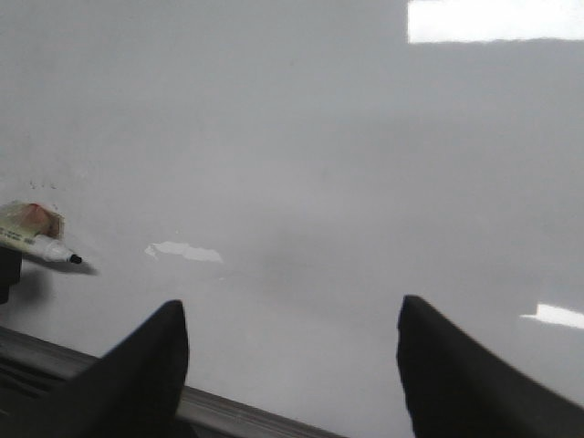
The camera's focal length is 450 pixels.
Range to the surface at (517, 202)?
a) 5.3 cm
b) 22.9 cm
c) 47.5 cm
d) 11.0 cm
b)
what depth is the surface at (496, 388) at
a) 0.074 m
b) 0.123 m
a)
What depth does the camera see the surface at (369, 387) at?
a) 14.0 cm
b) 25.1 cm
b)
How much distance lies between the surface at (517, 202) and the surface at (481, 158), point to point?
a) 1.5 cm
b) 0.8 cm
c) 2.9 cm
c)
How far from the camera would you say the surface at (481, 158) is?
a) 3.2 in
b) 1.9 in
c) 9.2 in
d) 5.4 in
c)
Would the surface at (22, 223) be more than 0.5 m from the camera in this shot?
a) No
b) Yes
a)
